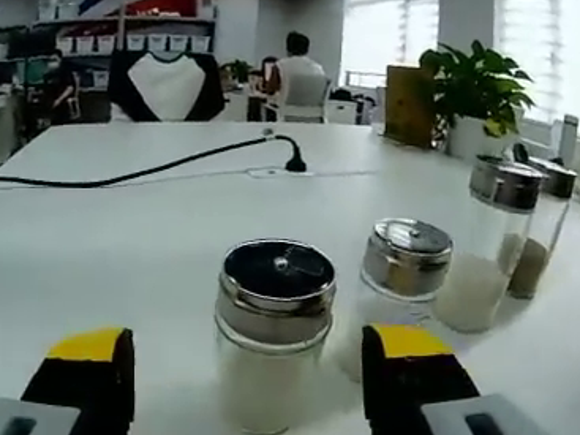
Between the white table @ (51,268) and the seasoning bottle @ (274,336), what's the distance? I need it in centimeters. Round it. about 22 cm
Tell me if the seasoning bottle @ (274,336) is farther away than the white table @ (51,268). no
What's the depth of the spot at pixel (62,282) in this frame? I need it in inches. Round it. about 8 in
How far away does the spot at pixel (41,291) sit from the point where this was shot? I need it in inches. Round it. about 8 in
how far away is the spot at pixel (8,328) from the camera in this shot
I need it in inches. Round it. about 6 in
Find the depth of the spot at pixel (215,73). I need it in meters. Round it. about 1.22 m
